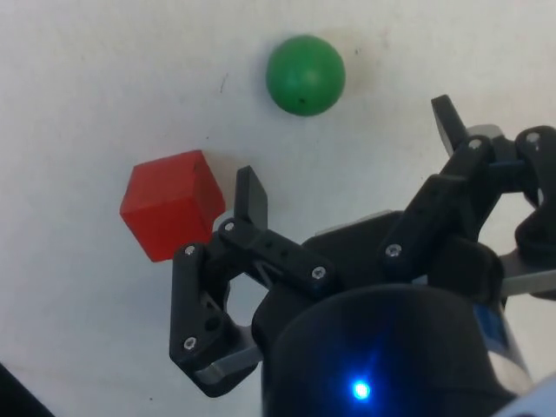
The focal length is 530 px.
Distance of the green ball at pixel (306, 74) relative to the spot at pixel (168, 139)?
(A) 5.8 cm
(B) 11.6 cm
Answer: (B)
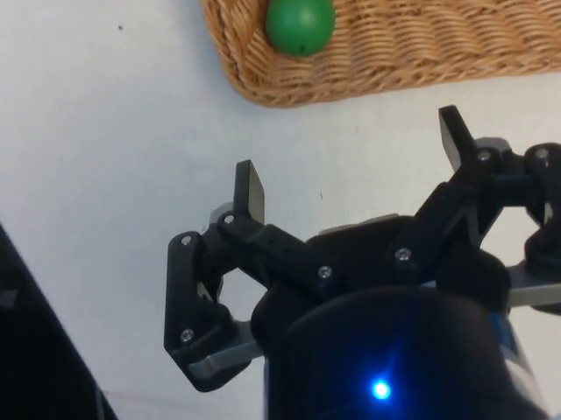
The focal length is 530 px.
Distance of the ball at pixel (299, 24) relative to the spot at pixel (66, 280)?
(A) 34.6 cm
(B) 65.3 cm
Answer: (A)
